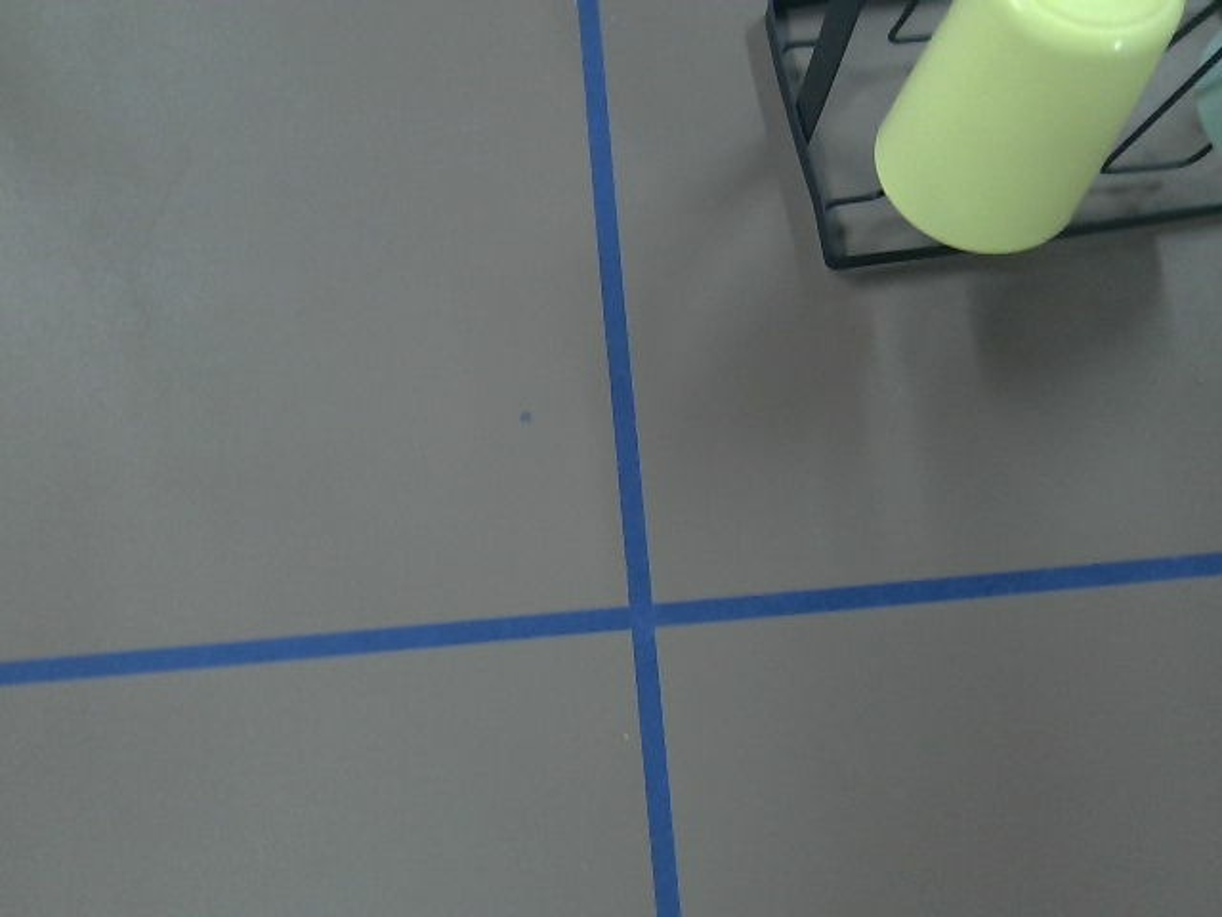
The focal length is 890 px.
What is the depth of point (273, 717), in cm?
38.4
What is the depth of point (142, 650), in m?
0.388
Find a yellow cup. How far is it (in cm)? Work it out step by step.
Pixel: (1003, 125)
Opposite edges: (929, 44), (1110, 148)
Apparent size = √((1110 - 929)² + (148 - 44)²) = 209 px
Actual size ≈ 6.6 cm
Distance = focal length · actual size / apparent size = 890 · 6.6 / 209 = 28.1 cm
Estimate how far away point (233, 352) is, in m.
0.404
